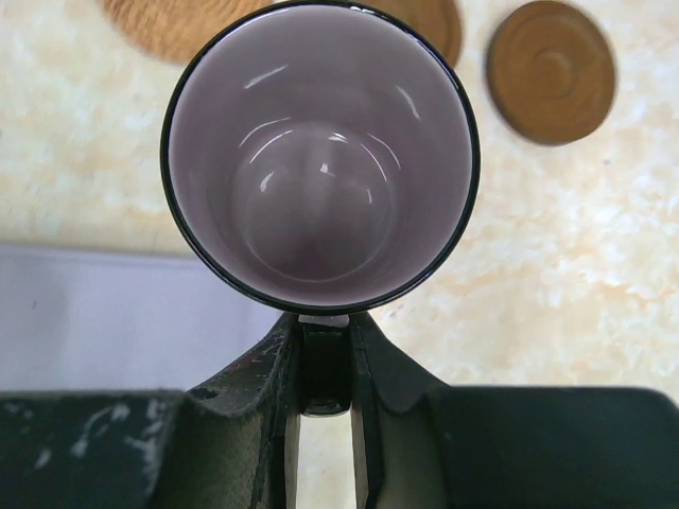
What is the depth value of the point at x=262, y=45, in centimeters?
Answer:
about 11.9 centimeters
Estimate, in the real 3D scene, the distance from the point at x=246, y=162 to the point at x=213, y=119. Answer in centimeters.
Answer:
about 2.2 centimeters
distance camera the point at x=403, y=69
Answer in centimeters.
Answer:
about 12.0 centimeters
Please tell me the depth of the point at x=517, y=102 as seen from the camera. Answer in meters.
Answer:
about 0.305 meters
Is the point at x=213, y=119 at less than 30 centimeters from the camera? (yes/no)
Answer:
yes
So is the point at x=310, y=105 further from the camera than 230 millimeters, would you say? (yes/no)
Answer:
no
